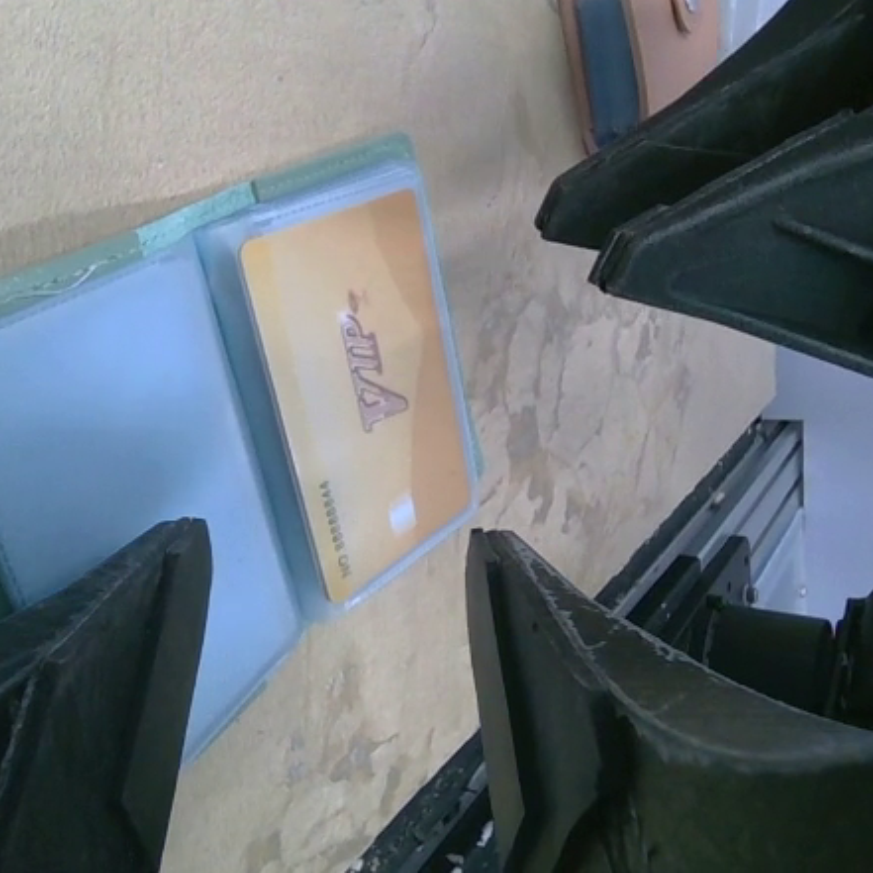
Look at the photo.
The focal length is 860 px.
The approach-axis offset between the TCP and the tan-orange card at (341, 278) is 6.6 centimeters.
